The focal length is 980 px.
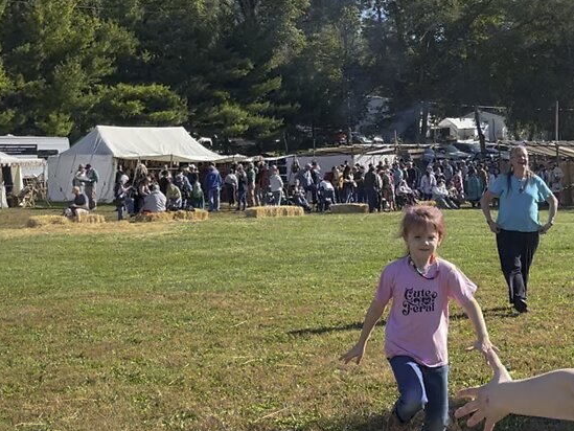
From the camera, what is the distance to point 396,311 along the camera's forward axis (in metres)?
5.57

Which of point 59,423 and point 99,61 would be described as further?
point 99,61

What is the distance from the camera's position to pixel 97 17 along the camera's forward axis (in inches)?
2259

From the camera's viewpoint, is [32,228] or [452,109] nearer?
[32,228]

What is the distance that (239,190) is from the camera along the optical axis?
130ft

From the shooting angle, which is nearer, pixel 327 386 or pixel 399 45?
pixel 327 386

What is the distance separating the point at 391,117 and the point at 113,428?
182 feet

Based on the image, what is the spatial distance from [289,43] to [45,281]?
168ft

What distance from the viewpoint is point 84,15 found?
5562cm

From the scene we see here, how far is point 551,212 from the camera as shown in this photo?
35.3 feet

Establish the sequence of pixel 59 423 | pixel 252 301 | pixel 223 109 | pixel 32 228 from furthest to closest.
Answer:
pixel 223 109, pixel 32 228, pixel 252 301, pixel 59 423

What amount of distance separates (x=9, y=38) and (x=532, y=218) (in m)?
47.8

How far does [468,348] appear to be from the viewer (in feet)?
28.5

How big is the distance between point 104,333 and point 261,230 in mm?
15377

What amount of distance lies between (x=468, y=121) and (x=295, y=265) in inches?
2009

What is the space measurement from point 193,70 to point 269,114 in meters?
4.89

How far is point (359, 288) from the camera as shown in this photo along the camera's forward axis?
13563 mm

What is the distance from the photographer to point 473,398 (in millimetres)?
2507

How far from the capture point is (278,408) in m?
7.16

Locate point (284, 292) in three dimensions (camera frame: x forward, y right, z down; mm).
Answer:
(13525, -14, 1048)

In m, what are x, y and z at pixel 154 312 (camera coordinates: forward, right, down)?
(12.29, -1.59, 1.17)

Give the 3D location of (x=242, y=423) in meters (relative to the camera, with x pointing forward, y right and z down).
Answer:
(6.82, -0.29, 1.41)

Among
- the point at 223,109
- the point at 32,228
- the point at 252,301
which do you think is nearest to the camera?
the point at 252,301
